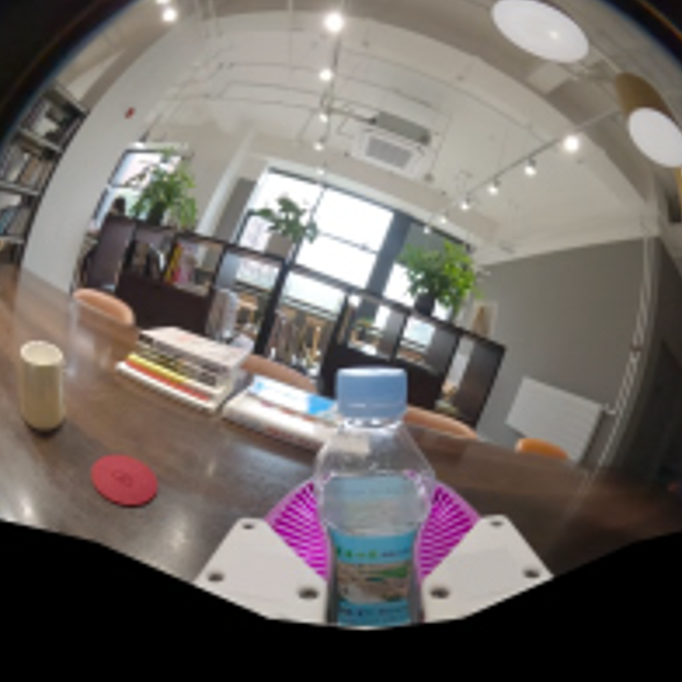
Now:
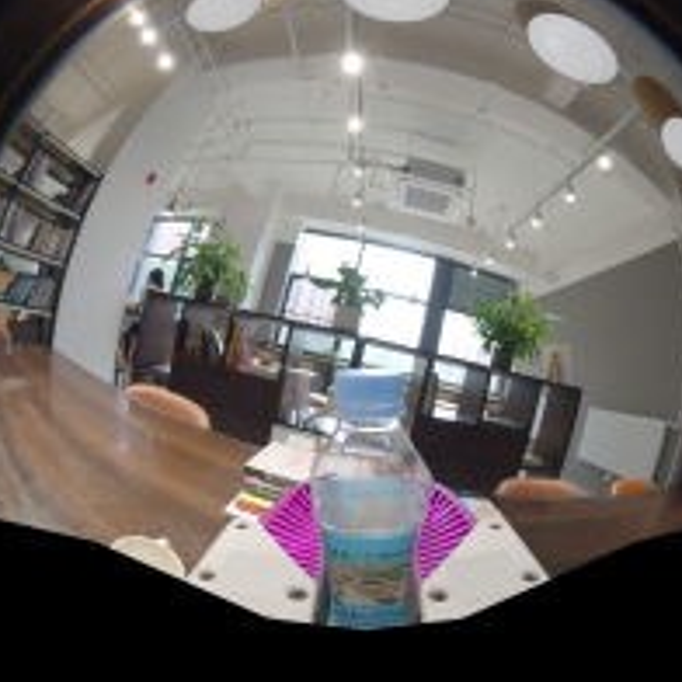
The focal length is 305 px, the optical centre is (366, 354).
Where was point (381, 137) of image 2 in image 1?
[356, 90]
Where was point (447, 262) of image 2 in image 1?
[402, 216]
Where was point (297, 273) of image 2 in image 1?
[254, 209]
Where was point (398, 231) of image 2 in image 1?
[359, 180]
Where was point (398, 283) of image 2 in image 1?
[347, 229]
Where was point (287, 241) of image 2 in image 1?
[249, 178]
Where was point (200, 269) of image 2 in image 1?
[153, 193]
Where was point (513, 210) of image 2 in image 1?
[476, 176]
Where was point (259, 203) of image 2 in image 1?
[228, 140]
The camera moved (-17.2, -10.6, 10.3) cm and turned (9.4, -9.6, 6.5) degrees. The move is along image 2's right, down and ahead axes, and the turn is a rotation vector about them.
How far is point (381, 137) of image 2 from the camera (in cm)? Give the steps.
Match in image 1: (356, 90)
Lens distortion: too large to triangulate
Depth ≈ 356.2 cm
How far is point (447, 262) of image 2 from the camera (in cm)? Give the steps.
Match in image 1: (402, 216)
Lens distortion: too large to triangulate
Depth ≈ 623.9 cm
